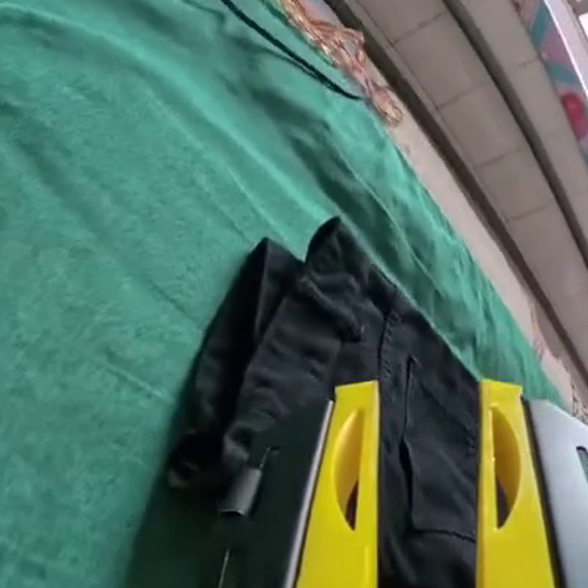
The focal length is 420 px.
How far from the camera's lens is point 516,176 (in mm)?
1607

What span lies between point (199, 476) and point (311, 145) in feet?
1.586

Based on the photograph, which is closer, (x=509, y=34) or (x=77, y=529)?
(x=77, y=529)

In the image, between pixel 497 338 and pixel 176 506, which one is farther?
pixel 497 338

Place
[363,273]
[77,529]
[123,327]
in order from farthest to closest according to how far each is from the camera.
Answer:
1. [363,273]
2. [123,327]
3. [77,529]

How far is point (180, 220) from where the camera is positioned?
0.401 meters

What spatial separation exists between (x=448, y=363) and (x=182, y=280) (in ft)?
1.251

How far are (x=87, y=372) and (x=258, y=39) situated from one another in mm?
527

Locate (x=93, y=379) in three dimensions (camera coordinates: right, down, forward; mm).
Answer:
(-145, 52, 285)

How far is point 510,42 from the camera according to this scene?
1262 mm

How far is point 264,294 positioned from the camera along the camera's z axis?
39.2 cm

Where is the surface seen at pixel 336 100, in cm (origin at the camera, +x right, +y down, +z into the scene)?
(5.4, -32.8, 68.8)

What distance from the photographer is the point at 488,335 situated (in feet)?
2.634

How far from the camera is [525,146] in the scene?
1.506 metres

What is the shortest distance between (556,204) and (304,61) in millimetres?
1497

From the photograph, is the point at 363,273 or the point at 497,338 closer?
the point at 363,273

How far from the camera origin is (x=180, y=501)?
0.281 metres

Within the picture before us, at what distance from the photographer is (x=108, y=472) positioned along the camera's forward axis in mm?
261

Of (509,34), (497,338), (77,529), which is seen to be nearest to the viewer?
(77,529)

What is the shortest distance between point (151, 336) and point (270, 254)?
0.473ft

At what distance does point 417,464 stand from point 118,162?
41.4 cm

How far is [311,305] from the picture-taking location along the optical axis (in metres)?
0.413

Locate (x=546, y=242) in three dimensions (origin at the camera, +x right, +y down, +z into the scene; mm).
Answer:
(1176, -302, 1763)
